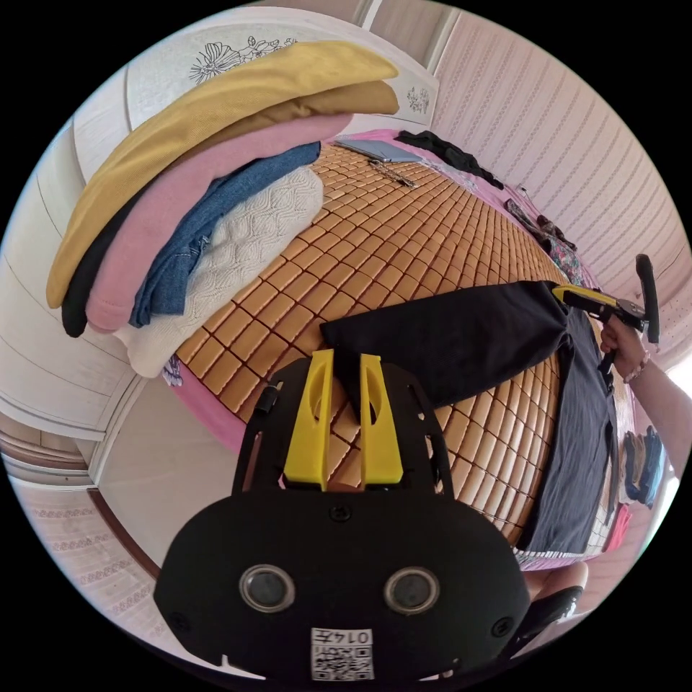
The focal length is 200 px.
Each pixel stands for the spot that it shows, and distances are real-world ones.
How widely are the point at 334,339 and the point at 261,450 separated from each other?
0.480ft

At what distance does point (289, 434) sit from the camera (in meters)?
0.073

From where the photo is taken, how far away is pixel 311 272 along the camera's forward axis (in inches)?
9.31

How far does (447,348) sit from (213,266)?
0.281 meters

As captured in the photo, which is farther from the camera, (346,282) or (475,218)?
(475,218)

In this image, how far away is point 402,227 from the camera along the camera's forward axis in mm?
310

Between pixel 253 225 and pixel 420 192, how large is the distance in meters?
0.436

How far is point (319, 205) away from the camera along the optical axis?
225 millimetres

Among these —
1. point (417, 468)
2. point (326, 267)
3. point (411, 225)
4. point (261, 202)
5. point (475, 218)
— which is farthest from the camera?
point (475, 218)

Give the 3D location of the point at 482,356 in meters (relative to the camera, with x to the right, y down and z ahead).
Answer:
(0.166, 0.006, 0.224)

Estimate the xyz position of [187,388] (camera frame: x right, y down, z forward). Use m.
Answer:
(-0.189, 0.043, 0.188)

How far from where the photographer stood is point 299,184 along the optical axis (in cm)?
18.5

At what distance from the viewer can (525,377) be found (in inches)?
9.28

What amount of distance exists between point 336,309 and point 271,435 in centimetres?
17.1

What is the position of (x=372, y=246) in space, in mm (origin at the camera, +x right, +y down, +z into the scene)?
(32, -153, 272)

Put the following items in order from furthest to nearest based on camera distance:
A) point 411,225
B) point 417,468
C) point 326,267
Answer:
point 411,225, point 326,267, point 417,468

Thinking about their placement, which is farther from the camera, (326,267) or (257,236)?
(326,267)

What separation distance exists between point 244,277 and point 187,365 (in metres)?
0.114

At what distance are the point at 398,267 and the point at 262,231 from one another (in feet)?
0.596

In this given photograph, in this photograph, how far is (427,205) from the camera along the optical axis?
1.225 feet

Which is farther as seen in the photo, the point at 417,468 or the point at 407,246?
the point at 407,246

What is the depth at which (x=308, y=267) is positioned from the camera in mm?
239

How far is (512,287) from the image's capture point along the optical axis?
0.295m
